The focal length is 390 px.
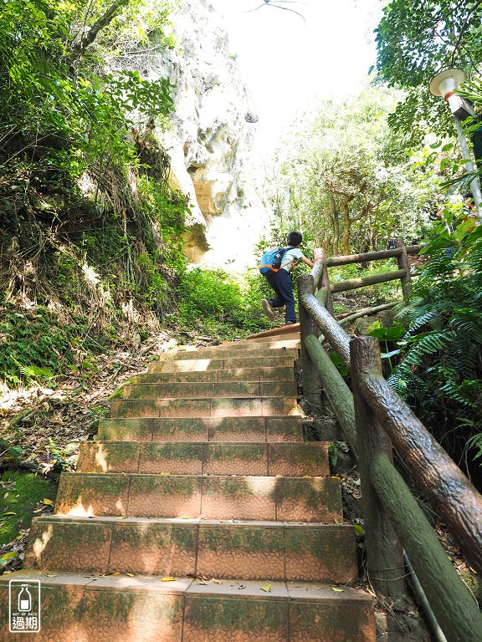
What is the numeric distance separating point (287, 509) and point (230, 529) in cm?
36

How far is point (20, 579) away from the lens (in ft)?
6.06

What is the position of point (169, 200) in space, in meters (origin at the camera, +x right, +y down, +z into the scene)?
(-1.51, -2.55, 8.23)

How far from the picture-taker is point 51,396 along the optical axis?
4238 millimetres

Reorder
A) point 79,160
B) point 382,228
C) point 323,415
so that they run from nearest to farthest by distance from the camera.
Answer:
point 323,415
point 79,160
point 382,228

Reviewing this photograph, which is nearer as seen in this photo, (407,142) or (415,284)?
(415,284)

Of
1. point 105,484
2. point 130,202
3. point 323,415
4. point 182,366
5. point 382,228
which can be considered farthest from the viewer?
point 382,228

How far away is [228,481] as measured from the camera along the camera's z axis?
90.2 inches

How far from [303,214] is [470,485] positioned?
1488 centimetres

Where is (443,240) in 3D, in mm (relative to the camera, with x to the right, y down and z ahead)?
(1599, -639, 3086)

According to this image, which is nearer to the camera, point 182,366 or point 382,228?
point 182,366

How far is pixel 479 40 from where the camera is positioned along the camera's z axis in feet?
21.9

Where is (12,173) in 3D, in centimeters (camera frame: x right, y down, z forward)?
(-296, -191, 504)

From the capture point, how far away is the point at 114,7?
6496 mm

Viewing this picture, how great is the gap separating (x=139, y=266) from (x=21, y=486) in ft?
15.7

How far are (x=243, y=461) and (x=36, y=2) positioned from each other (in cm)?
582

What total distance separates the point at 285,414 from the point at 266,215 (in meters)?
16.7

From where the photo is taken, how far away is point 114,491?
239cm

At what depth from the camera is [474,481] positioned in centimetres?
258

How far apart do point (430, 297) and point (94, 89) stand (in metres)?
5.05

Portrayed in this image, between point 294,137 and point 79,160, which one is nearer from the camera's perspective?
point 79,160

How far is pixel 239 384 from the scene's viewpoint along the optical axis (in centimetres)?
353

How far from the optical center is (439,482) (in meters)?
1.14
